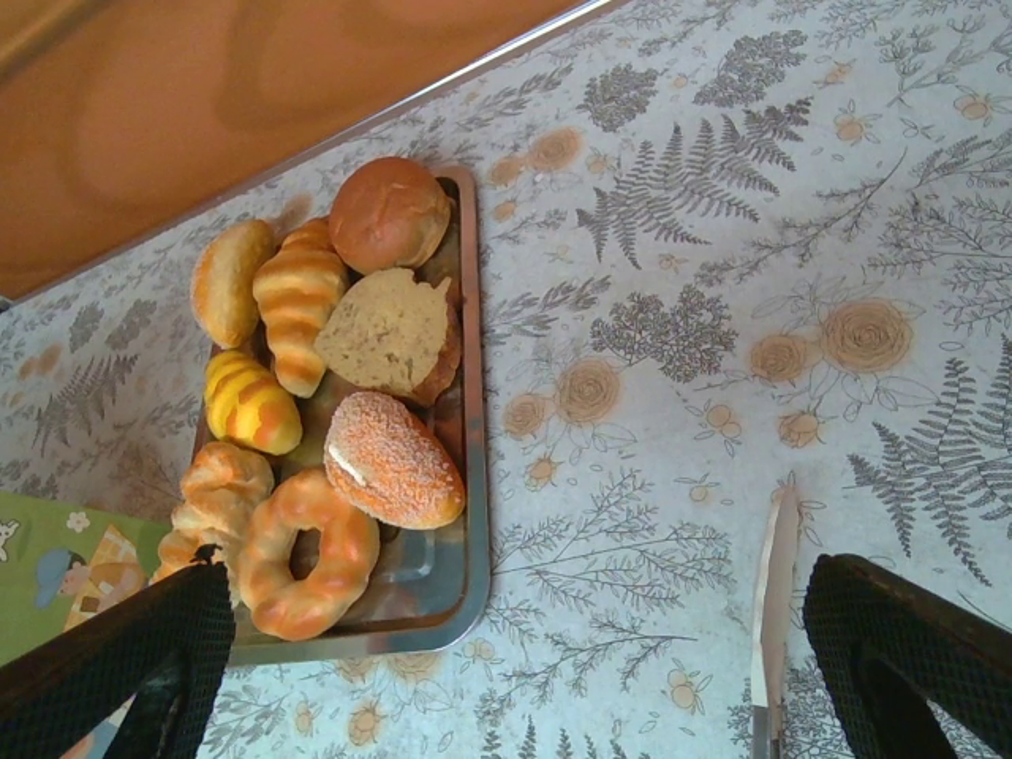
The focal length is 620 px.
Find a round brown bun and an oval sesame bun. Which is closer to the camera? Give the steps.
Round brown bun: pixel (391, 206), depth ≈ 43.2 cm
Oval sesame bun: pixel (388, 465), depth ≈ 34.4 cm
Comparison: 34.4 < 43.2
Closer to the camera: oval sesame bun
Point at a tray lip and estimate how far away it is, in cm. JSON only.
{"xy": [462, 617], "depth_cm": 33.2}
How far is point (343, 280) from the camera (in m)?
0.464
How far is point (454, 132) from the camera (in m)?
0.508
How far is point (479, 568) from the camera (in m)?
0.340
